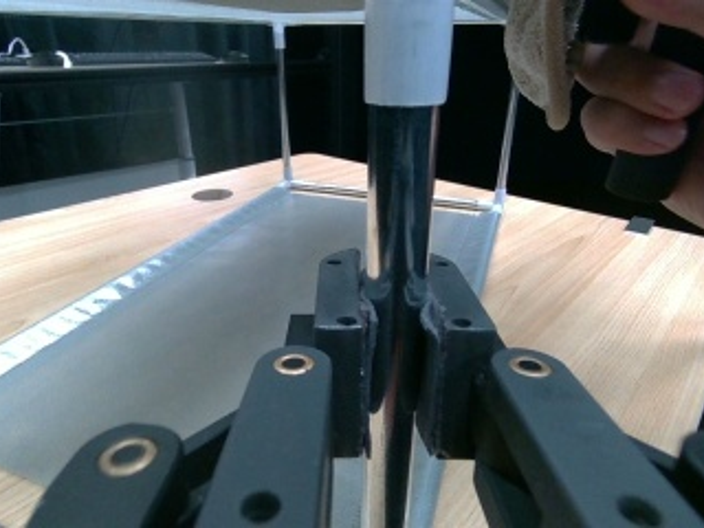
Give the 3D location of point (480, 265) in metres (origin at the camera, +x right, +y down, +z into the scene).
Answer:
(0.111, 0.001, 0.418)

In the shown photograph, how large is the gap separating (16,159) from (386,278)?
6.371ft

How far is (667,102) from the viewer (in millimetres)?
161

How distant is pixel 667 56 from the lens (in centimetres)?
16.6

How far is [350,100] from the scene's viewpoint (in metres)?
1.531

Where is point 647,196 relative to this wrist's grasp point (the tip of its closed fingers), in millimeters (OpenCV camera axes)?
(112, -34, 79)

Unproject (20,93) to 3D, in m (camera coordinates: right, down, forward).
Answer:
(-1.122, -0.578, 1.574)

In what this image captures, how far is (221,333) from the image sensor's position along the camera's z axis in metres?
0.316

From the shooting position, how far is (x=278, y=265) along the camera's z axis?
41.3 centimetres

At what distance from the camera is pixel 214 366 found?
0.284 m

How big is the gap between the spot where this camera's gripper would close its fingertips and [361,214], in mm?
426

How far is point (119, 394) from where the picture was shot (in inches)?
10.20

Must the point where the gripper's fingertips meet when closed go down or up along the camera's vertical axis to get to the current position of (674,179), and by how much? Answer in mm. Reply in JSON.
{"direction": "up", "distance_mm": 40}

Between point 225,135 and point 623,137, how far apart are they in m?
2.226

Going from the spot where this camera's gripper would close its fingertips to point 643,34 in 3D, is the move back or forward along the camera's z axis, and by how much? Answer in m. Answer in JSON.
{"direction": "forward", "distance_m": 0.057}

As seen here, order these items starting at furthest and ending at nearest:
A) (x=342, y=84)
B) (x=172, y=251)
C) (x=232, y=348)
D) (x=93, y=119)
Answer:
(x=93, y=119), (x=342, y=84), (x=172, y=251), (x=232, y=348)

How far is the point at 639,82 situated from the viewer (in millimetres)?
166

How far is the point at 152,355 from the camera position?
0.960 feet

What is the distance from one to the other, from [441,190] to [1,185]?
1.624 m

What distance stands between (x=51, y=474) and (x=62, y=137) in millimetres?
1835

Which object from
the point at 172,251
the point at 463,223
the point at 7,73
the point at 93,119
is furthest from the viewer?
the point at 93,119

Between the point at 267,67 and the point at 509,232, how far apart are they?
1.229 meters

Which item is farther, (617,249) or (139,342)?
(617,249)

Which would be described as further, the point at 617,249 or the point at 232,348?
the point at 617,249

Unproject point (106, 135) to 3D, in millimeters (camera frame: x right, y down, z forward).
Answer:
(-936, -491, 1788)

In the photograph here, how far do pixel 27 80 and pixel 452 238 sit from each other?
3.889 feet

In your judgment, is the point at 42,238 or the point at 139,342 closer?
the point at 139,342
